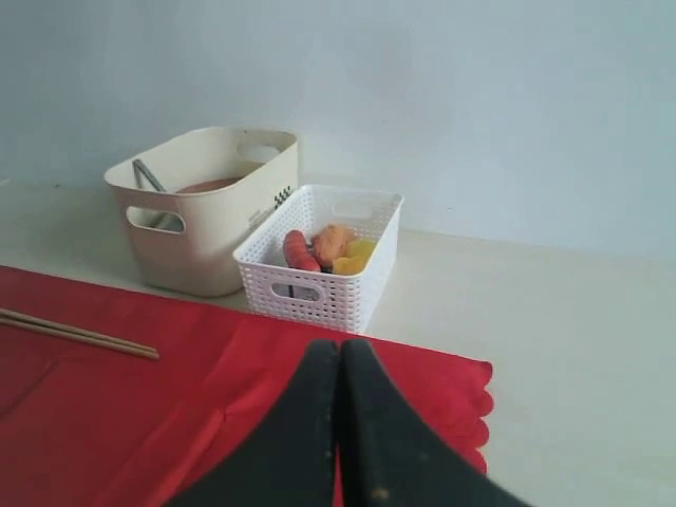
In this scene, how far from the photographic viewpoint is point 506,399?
1.574 feet

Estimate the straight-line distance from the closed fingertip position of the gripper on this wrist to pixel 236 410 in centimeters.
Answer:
38.4

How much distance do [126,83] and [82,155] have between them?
0.203 m

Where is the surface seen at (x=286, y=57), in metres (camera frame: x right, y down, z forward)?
(-0.068, -0.241, 0.720)

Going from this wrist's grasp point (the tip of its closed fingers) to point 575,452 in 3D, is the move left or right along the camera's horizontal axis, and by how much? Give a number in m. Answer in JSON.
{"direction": "right", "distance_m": 0.193}

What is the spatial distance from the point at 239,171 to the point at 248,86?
133 millimetres

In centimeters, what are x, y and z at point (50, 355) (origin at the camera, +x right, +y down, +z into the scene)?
(-29.9, 12.9, 55.1)

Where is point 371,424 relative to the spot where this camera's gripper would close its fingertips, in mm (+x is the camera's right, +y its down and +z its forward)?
(4, -4, -39)

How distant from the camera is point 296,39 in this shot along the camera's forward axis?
70.1cm

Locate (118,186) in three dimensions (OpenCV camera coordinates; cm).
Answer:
(-24.5, -5.2, 59.2)

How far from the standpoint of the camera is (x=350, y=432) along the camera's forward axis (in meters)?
0.090

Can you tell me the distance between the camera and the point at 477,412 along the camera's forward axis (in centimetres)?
45.7

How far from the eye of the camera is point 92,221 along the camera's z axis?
0.865 meters

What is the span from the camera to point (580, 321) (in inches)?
22.66

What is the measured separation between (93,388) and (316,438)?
502 mm

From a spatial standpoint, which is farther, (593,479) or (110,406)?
(110,406)

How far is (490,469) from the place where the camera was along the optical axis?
415 millimetres

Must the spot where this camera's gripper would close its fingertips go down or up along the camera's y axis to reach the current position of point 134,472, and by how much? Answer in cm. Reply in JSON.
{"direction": "down", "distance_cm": 15.9}

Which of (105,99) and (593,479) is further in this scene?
(105,99)

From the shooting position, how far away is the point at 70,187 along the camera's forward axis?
100.2cm

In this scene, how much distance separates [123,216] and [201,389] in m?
0.240

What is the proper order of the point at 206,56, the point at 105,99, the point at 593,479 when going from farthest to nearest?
the point at 105,99, the point at 206,56, the point at 593,479

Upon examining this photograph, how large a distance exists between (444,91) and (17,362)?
1.890ft

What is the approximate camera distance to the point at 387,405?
0.087 metres

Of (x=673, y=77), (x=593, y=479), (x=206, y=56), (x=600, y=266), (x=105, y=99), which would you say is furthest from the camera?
(x=105, y=99)

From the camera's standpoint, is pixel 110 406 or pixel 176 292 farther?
pixel 176 292

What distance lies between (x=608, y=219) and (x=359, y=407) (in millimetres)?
680
